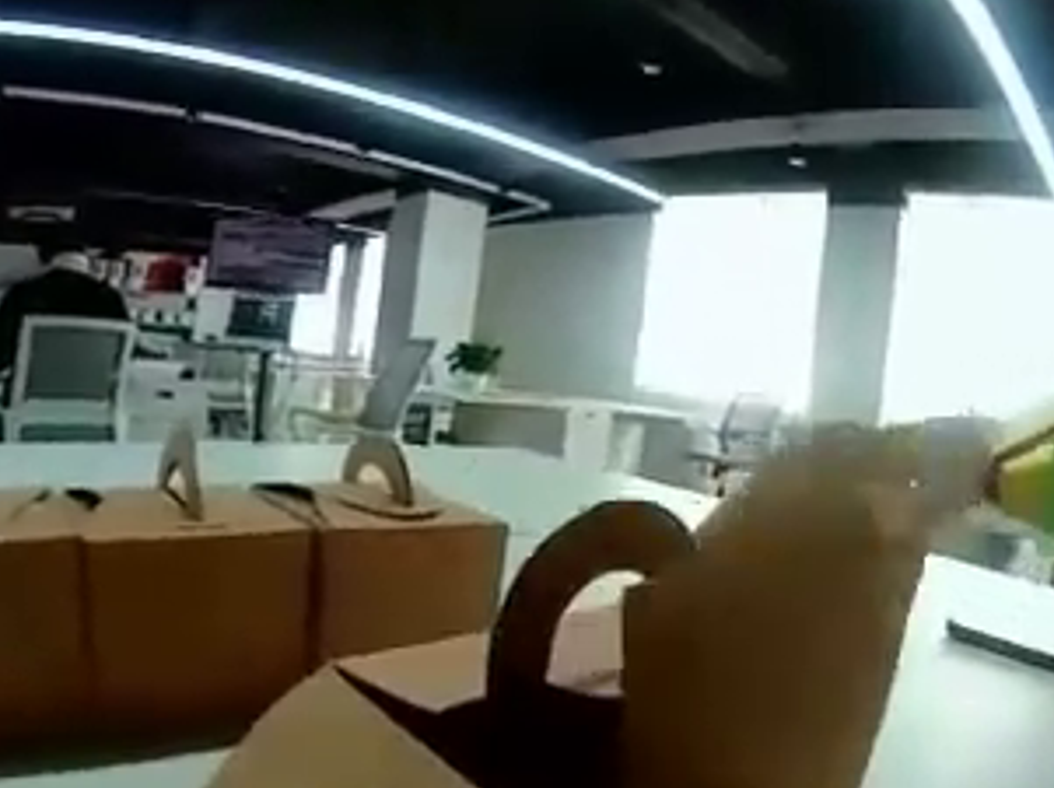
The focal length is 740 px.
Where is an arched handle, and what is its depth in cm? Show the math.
Location: (628, 534)
Endpoints: (488, 660), (659, 509)
Span in pixels = sqrt((659 - 488)^2 + (660 - 509)^2) = 228 px
Real span: about 4.6 cm
Distance = focal length * real span / span in pixels = 740 * 4.6 / 228 = 14.9 cm
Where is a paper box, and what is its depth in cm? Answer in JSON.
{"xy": [201, 576], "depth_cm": 25.9}
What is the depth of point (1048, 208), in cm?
330.4
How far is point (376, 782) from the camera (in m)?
0.126
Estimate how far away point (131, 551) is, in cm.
23.9
